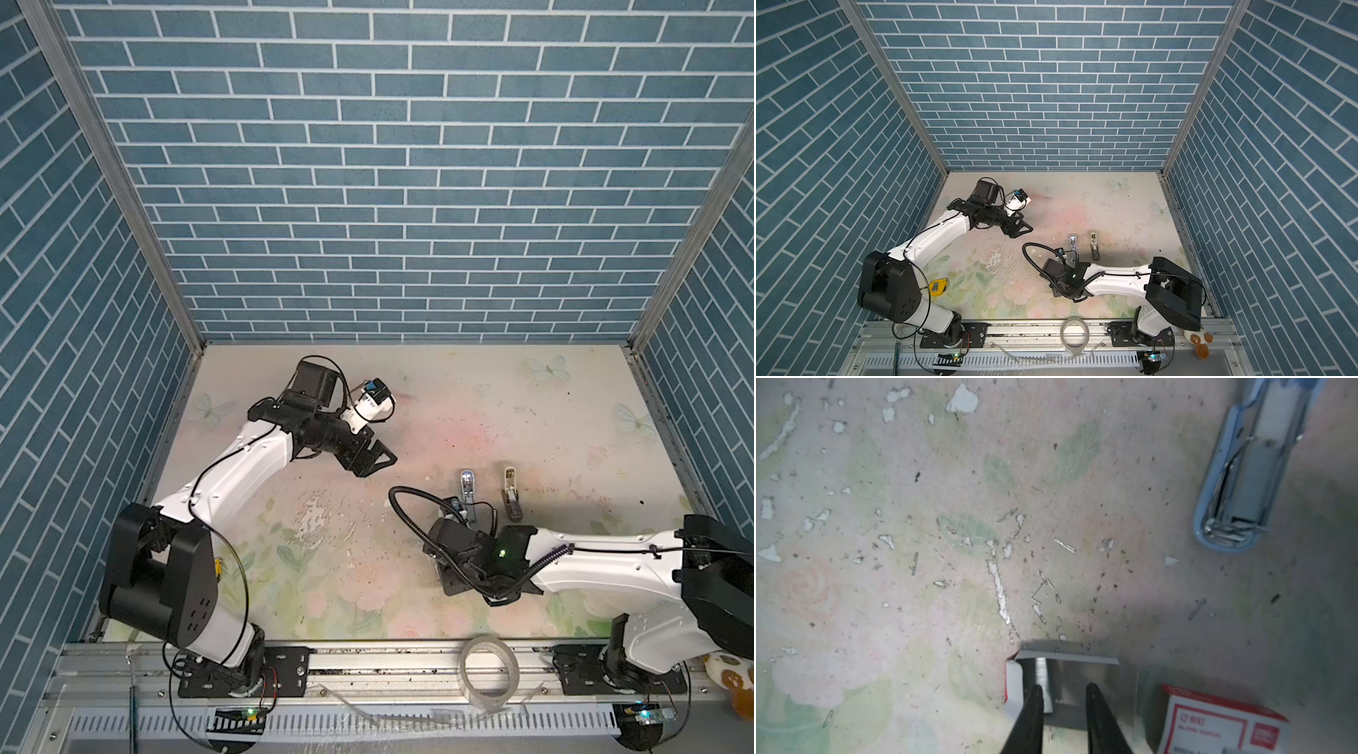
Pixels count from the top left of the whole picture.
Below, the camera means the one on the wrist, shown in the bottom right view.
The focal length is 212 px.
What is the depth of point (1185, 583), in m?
0.102
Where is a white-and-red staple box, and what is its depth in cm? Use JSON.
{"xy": [1221, 723], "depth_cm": 9.3}
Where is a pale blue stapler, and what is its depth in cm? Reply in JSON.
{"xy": [1244, 475], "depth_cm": 8.4}
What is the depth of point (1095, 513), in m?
0.104
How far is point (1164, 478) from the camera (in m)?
0.101
